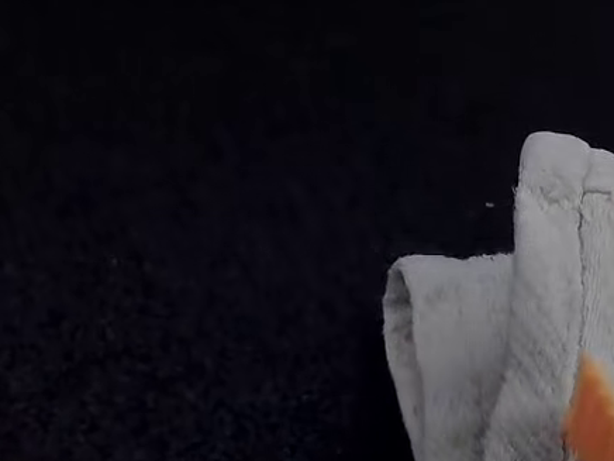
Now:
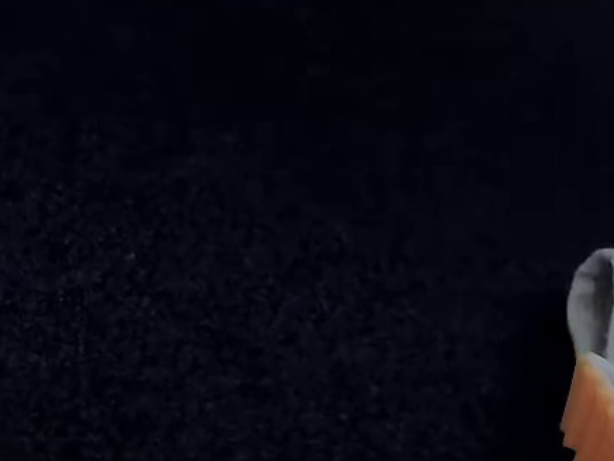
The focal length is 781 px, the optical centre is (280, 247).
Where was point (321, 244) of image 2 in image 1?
[86, 347]
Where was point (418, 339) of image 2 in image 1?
[201, 426]
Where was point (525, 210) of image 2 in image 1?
[324, 241]
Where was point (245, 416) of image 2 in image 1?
out of view
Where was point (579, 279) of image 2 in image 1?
[392, 310]
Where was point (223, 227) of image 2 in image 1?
out of view
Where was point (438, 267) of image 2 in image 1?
[218, 339]
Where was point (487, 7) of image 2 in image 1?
[273, 6]
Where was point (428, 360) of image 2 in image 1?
[215, 447]
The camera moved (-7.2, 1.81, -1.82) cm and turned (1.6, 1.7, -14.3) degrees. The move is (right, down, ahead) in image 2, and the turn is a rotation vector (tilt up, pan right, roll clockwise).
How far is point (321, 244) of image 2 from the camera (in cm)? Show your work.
Same point in image 1: (86, 347)
Lens distortion: too large to triangulate
Estimated depth ≈ 20.9 cm
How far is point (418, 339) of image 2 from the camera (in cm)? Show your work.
Same point in image 1: (201, 426)
Lens distortion: small
Corrected for the turn = (201, 426) rotated by (-1.6, -1.7, 14.3) degrees = (132, 421)
Parallax in x = 132 − 418 = -286 px
Pixels from centre = 132 − 280 = -148 px
Depth = (focal length × move right − pixels from centre × move ahead) ÷ parallax = (781 × (-7.2) − (-148) × (-1.82)) ÷ (-286) = (-5623.2 − 269.36) ÷ (-286) = -5892.56 ÷ (-286) = 20.6 cm
